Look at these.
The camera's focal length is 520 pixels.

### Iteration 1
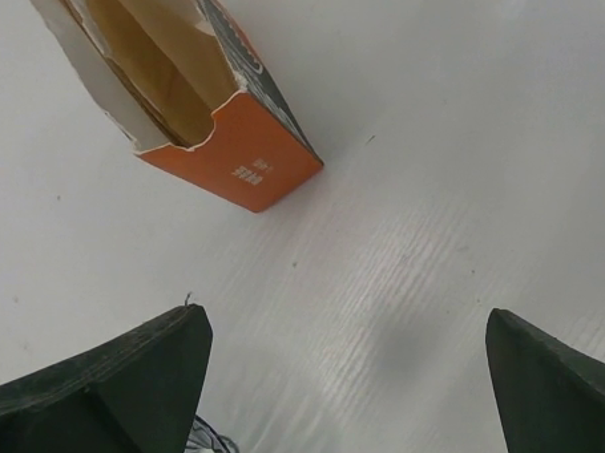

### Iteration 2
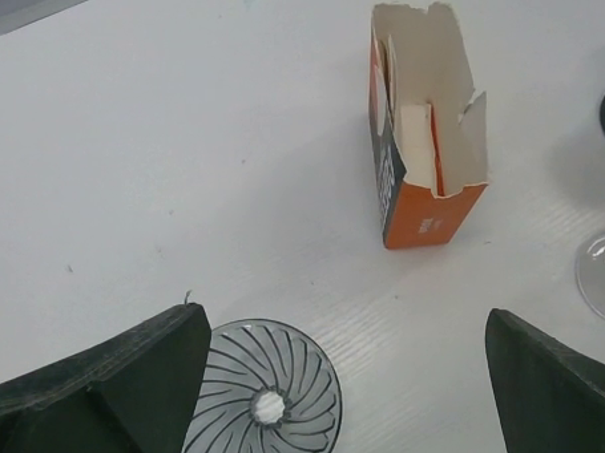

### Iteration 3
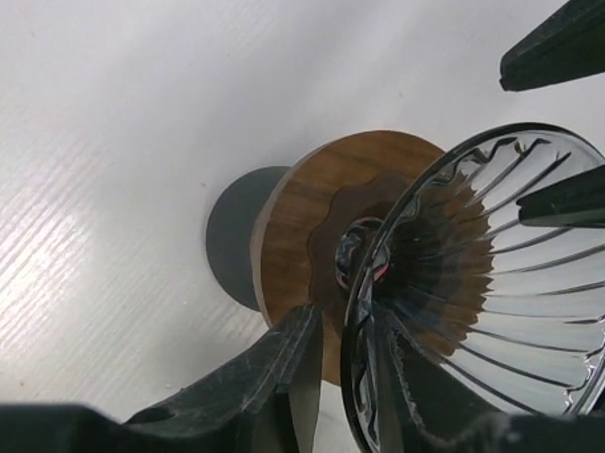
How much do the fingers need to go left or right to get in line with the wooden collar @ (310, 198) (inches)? 0.6 in left
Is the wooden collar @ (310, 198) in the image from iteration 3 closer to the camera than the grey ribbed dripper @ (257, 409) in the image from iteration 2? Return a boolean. true
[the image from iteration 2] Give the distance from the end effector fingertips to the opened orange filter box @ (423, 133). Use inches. roughly 13.2 in
